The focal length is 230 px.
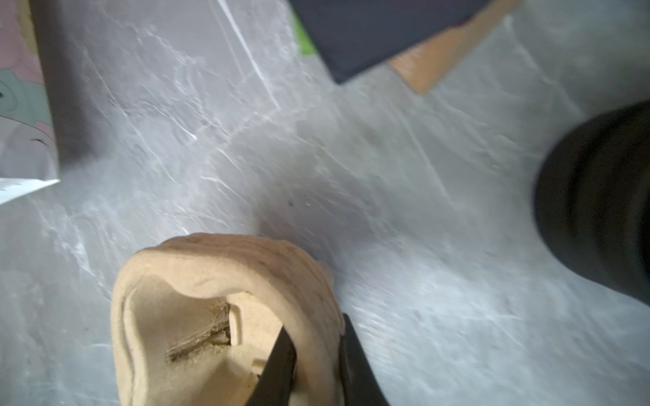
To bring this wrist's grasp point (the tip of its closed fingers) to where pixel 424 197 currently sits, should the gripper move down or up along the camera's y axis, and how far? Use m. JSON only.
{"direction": "up", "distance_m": 0.050}

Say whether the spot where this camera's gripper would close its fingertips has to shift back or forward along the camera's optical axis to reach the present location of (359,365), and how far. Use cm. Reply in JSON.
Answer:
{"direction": "back", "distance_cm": 2.8}

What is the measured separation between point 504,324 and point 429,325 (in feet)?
0.137

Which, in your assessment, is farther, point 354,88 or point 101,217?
point 101,217

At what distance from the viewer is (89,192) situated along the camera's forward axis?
19.7 cm

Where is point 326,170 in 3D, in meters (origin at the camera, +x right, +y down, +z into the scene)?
(0.006, -0.016, 0.153)

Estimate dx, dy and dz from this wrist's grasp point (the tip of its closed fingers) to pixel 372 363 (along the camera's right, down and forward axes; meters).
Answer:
(0.038, 0.055, 0.059)

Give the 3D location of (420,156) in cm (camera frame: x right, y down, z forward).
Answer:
(6.4, -2.3, 14.1)

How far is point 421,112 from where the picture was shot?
0.139 metres

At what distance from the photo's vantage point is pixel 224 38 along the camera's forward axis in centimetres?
16.5

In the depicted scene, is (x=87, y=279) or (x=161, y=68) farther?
(x=87, y=279)

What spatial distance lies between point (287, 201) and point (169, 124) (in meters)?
0.111

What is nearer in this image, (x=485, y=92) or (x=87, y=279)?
(x=485, y=92)

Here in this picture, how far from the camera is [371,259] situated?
0.492 feet

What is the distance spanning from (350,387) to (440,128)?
13.3 cm

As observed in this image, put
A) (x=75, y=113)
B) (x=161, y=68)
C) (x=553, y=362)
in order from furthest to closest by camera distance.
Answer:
(x=75, y=113), (x=161, y=68), (x=553, y=362)

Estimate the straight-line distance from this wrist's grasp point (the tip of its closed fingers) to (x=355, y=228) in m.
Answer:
0.070

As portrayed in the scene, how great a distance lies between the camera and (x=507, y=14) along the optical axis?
12.7 cm

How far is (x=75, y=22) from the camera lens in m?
0.193

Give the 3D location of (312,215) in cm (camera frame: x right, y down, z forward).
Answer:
(-0.4, 1.2, 15.7)

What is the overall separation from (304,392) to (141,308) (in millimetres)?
84

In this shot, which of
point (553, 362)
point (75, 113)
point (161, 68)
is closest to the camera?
point (553, 362)

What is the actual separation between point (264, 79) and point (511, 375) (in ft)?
0.768

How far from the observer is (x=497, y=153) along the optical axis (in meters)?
0.132

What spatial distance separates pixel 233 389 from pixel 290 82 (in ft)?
0.562

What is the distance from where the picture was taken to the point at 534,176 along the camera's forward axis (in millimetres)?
128

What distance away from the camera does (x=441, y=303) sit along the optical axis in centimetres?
14.2
